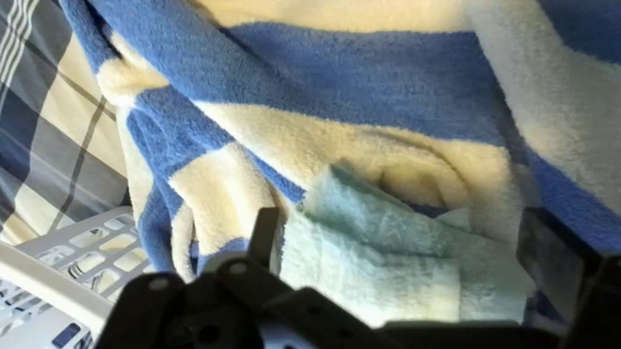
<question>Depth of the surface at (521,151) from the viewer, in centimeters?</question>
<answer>21.9 cm.</answer>
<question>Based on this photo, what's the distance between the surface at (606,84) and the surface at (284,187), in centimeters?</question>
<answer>17.2 cm.</answer>
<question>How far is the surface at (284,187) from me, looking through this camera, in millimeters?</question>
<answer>265 mm.</answer>
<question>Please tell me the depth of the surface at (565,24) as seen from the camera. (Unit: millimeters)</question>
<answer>219 mm.</answer>
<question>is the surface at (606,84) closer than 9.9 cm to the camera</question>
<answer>No.</answer>
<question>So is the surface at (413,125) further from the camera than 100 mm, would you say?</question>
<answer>Yes.</answer>
